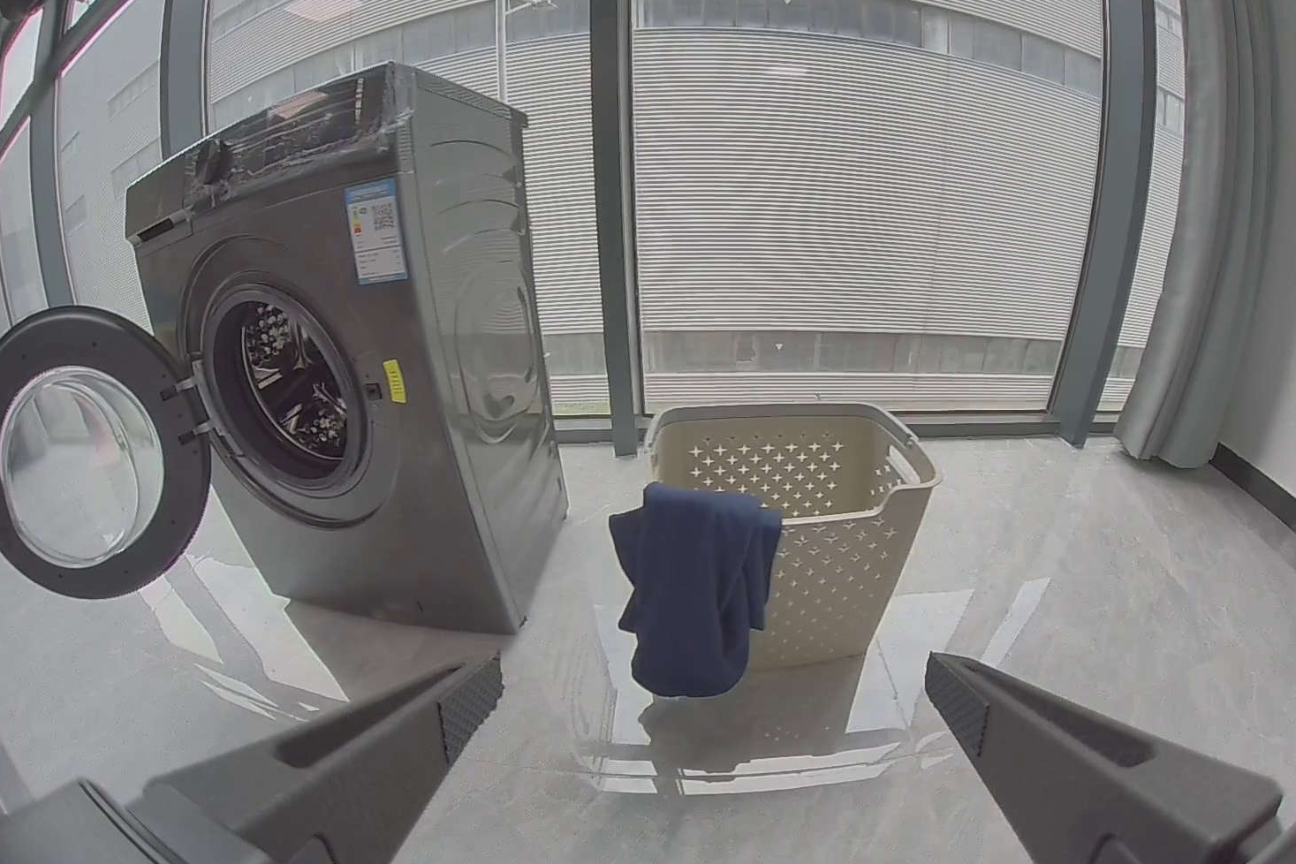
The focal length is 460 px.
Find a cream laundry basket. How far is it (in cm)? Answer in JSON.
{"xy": [845, 472], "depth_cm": 76.9}
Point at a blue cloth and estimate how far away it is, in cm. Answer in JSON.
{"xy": [697, 552], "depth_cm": 49.1}
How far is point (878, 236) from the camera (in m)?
1.162
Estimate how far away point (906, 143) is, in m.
1.045
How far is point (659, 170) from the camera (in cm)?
107.5
